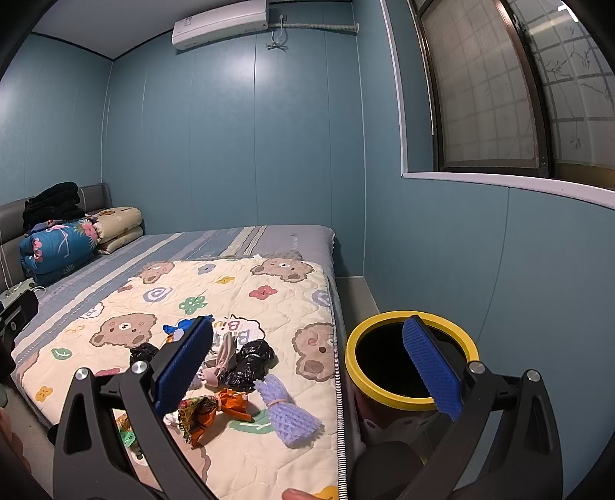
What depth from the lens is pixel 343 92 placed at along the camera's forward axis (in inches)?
61.35

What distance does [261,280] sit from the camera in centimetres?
78.4

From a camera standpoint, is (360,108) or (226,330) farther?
(360,108)

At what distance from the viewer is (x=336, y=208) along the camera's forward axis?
1.846 m

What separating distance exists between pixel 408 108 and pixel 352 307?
1.253 meters

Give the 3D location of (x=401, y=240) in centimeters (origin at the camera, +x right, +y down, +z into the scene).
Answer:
(43.7, -4.4, 107.0)

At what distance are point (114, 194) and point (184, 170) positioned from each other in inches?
39.20

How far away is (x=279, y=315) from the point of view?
590 millimetres

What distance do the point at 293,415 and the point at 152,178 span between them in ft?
7.514

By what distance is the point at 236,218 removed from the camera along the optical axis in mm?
1897

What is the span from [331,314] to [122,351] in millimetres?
576

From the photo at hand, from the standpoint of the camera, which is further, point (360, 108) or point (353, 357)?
point (360, 108)

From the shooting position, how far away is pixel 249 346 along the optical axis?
426 millimetres

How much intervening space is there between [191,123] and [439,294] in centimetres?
213.7

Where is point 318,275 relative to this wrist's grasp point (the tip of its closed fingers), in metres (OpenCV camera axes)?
(0.032, 0.053, 0.703)

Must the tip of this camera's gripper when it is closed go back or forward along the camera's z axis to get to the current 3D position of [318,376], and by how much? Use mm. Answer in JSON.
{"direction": "forward", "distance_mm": 260}

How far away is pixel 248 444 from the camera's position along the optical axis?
9.61 inches

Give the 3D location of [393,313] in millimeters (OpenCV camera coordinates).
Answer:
(196, 148, 517)

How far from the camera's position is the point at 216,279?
0.810 metres

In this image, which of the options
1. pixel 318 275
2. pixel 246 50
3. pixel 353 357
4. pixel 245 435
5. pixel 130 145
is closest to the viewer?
pixel 245 435

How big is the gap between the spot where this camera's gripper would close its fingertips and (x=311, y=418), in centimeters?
25.1

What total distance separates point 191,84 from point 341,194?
5.568 ft

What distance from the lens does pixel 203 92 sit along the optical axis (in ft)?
5.145

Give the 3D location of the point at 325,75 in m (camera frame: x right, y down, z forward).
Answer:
(0.128, -1.400, 1.518)

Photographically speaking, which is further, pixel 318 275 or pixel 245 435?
pixel 318 275

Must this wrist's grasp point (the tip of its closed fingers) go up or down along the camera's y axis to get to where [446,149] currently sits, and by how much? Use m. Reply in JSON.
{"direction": "up", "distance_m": 0.482}

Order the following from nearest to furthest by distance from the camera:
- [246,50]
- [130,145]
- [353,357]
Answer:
[353,357], [246,50], [130,145]
